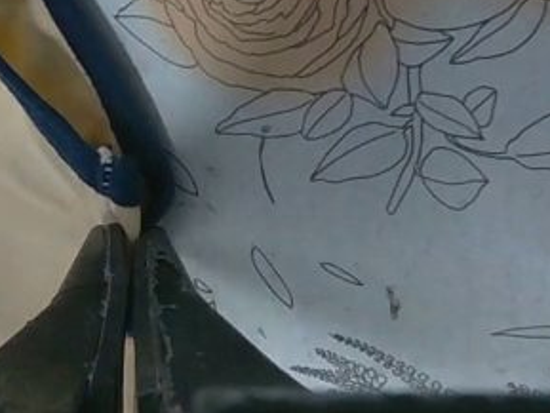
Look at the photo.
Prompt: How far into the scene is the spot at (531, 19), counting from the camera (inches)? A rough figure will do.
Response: 4 in.

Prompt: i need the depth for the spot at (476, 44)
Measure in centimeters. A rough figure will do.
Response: Somewhere near 11 cm.

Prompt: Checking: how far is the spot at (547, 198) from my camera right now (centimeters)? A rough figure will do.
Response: Its depth is about 12 cm.

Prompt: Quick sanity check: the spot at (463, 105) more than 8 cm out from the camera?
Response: yep

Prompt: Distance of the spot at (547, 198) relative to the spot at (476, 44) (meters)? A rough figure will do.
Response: Around 0.02 m, point to point.

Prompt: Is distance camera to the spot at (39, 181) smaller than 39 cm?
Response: yep

